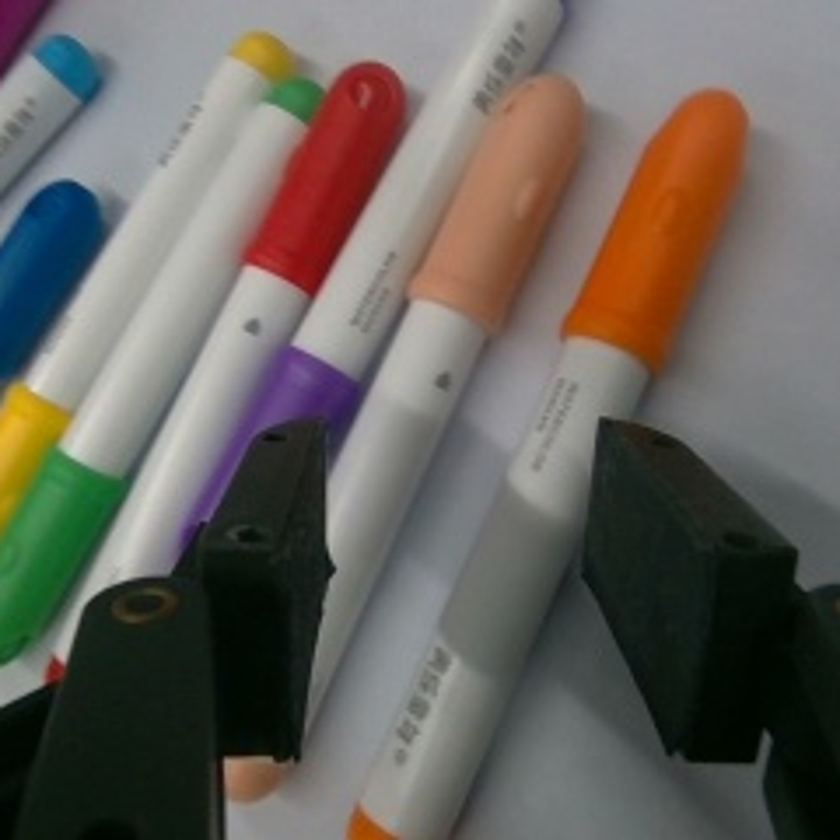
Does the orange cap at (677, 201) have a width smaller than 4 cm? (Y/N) Y
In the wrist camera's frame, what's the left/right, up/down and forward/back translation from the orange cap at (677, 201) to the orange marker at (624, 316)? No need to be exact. left 1 cm; down 2 cm; back 0 cm
